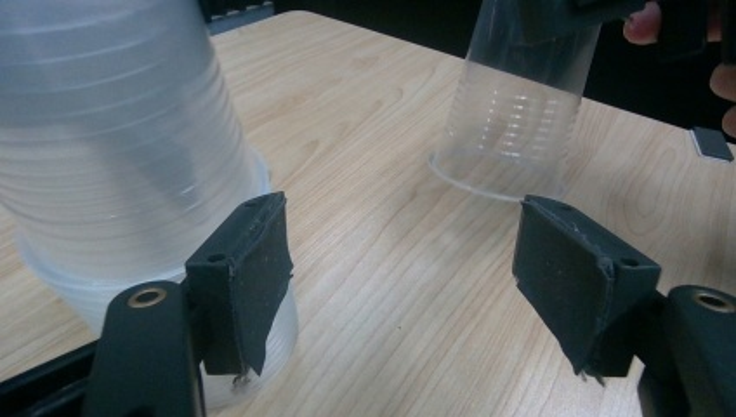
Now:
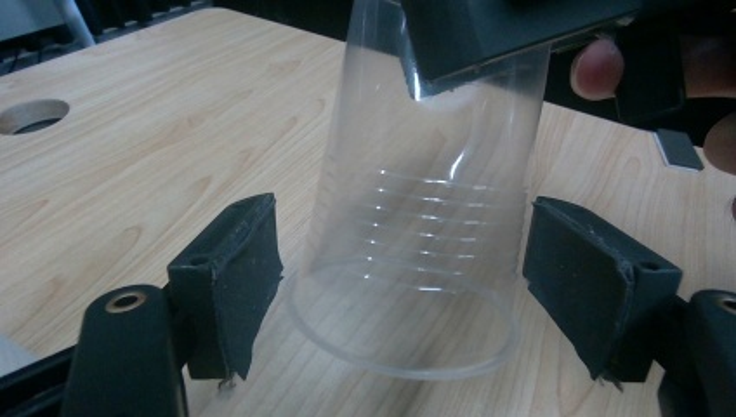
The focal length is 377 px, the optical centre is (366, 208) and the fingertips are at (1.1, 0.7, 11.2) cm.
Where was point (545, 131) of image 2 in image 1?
[593, 122]
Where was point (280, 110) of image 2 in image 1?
[366, 94]
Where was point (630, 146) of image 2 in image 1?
[668, 139]
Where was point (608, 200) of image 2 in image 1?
[644, 180]
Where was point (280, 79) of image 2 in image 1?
[363, 71]
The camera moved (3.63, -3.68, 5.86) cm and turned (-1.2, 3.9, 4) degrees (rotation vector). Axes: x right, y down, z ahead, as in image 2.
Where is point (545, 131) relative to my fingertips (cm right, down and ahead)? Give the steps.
In image 1: (593, 122)
Lens distortion: small
Without the rotation = (593, 122) rotated by (1.2, -3.9, -4) degrees = (554, 103)
Disparity in y = 103 − 131 = -28 px
Pixels from centre = 103 − 208 = -105 px
Depth = (focal length × move down − pixels from centre × move ahead) / disparity = (377 × (-3.68) − (-105) × 5.86) / (-28) = (-1387.36 − (-615.3)) / (-28) = -772.06 / (-28) = 27.6 cm
Right of the camera ≈ 13.3 cm
Down from the camera ≈ -5.7 cm
From the fingertips = (right, down, depth) − fingertips = (13.3, -5.7, 27.6) − (1.1, 0.7, 11.2) = (12.2, -6.4, 16.4) cm
Would closing now pinch that exact spot? no
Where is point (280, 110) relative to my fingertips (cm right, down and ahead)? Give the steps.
In image 1: (366, 94)
Lens distortion: small
Without the rotation = (366, 94) rotated by (1.2, -3.9, -4) degrees = (332, 86)
Disparity in x = 332 − 280 = 52 px
Pixels from centre = 332 − 366 = -34 px
Depth = (focal length × move right − pixels from centre × move ahead) / disparity = (377 × 3.63 − (-34) × 5.86) / 52 = (1368.51 − (-199.24)) / 52 = 1567.75 / 52 = 30.1 cm
Right of the camera = (x − centre x) × depth / focal length = (280 − 366) × 30.1 / 377 = -6.9 cm
Down from the camera = (y − centre y) × depth / focal length = (110 − 208) × 30.1 / 377 = -7.8 cm
From the fingertips = (right, down, depth) − fingertips = (-6.9, -7.8, 30.1) − (1.1, 0.7, 11.2) = (-8.0, -8.5, 18.9) cm
Would closing now pinch that exact spot? no
